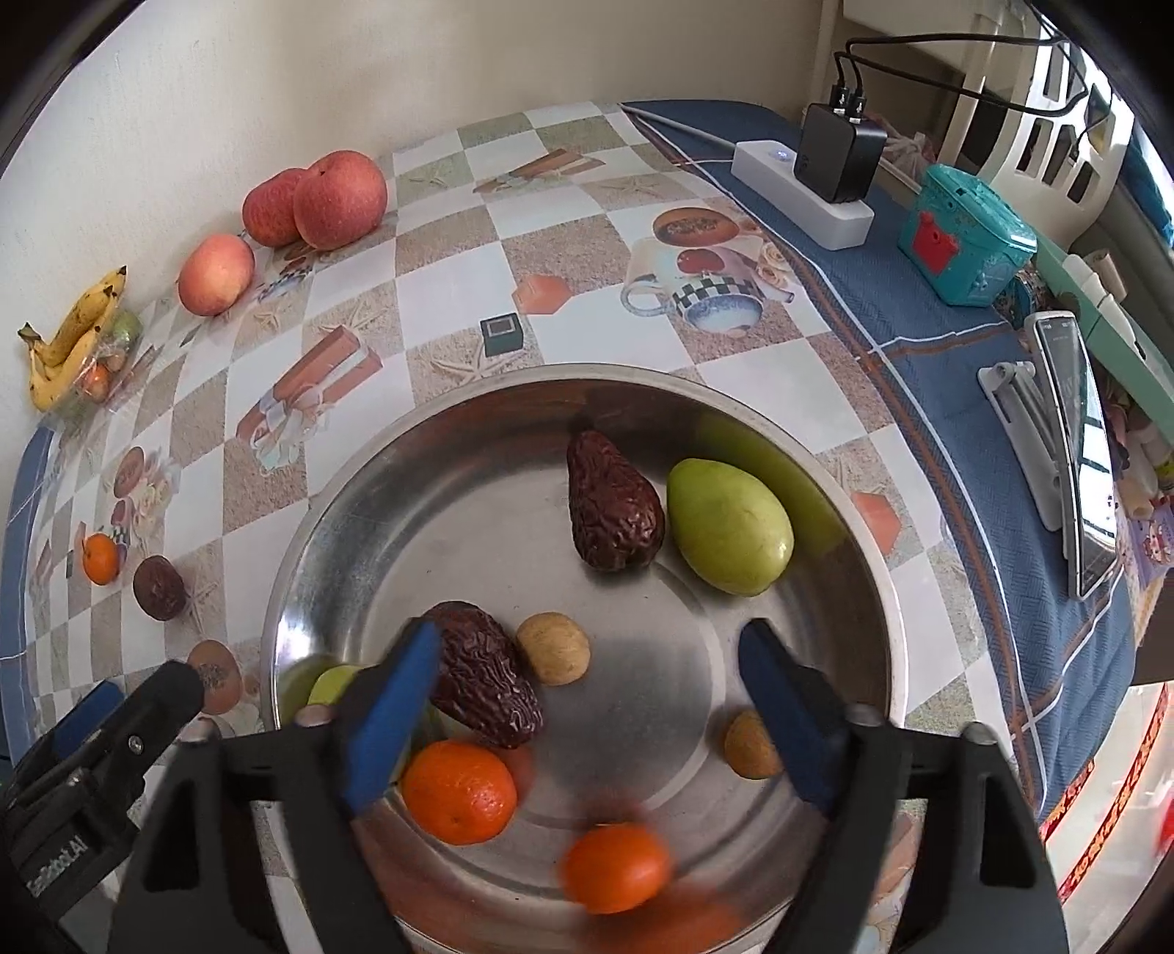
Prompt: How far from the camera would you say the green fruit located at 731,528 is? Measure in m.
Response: 0.14 m

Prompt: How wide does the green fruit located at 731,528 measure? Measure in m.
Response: 0.04 m

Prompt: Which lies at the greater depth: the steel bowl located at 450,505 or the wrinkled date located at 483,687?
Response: the steel bowl

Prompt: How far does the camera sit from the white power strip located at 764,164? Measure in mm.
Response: 238 mm

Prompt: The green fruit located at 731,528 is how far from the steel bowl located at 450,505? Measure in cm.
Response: 11 cm

